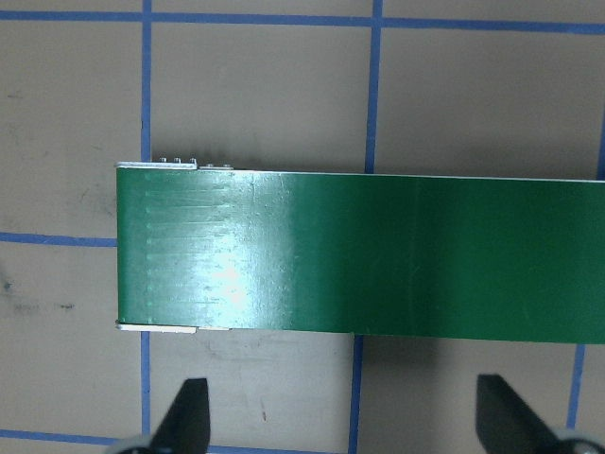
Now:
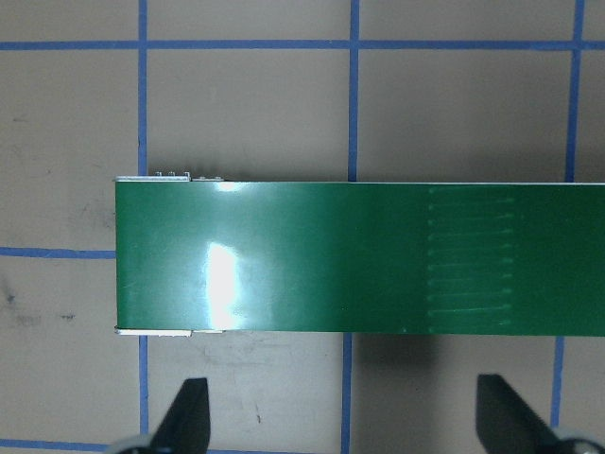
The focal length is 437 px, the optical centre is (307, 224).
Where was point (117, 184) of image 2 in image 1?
[119, 171]
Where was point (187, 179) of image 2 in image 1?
[194, 166]
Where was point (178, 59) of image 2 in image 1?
[184, 34]
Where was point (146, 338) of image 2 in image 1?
[148, 332]
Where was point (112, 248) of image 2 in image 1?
[114, 236]
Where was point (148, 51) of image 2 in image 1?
[153, 24]
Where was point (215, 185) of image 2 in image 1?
[221, 174]
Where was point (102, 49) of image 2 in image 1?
[103, 22]
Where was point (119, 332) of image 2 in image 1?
[120, 327]
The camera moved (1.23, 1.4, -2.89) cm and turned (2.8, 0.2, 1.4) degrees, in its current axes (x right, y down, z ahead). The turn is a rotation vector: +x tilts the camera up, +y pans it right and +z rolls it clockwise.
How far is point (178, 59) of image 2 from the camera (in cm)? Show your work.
In image 1: (184, 34)
Lens distortion: small
Corrected for the turn = (184, 34) rotated by (-2.8, -0.2, -1.4) degrees = (181, 62)
Shift in x = 181 - 178 = 3 px, too small to triangulate
Estimated depth ~ 49.9 cm
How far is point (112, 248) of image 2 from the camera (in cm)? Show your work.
In image 1: (114, 236)
Lens distortion: small
Corrected for the turn = (114, 236) rotated by (-2.8, -0.2, -1.4) degrees = (112, 262)
Shift in y = 262 - 248 = 14 px
Pixels from centre = 262 - 224 = 38 px
Depth = (focal length * move down - pixels from centre * move ahead) / shift = (437 * 1.4 - 38 * (-2.89)) / 14 = (611.8 - (-109.82)) / 14 = 721.62 / 14 = 51.5 cm
